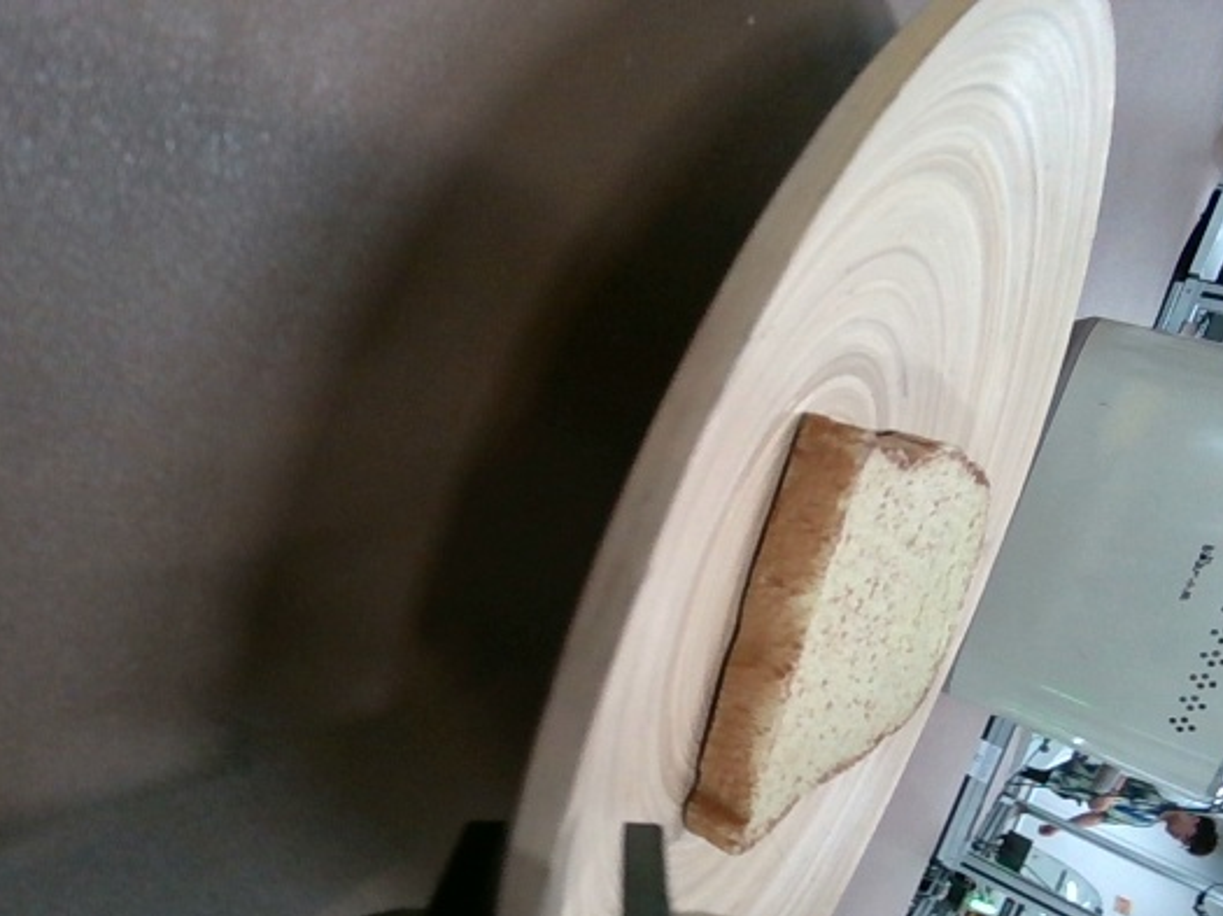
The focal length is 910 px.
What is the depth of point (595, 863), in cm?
16.8
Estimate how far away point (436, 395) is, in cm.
13.5
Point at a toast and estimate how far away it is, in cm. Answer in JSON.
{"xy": [846, 616], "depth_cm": 24.1}
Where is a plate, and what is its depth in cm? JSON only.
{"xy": [891, 259], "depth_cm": 21.5}
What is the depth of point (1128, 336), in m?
0.511
